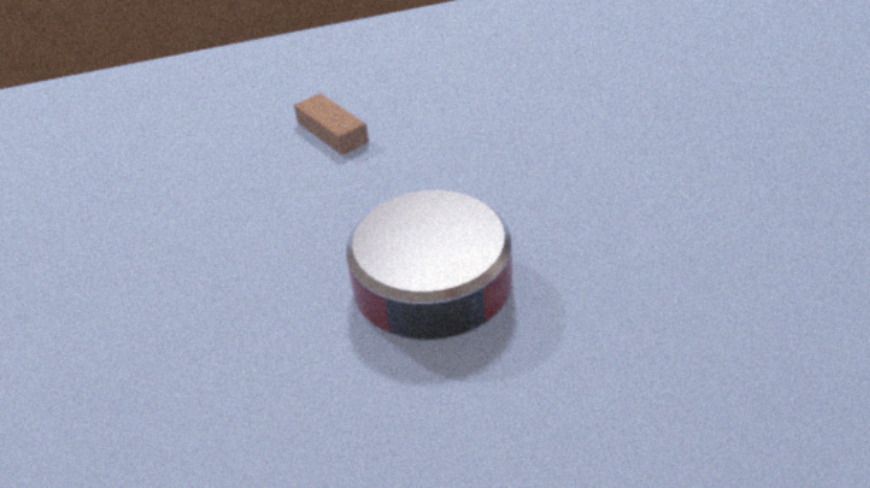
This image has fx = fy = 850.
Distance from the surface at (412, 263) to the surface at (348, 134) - 6.1 in
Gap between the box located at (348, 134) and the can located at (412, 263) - 3.7 in
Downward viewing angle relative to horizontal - 42°
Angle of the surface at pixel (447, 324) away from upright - 0°
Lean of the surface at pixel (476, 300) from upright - 0°
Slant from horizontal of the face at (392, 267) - 0°
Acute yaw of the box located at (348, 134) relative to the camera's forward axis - 36°
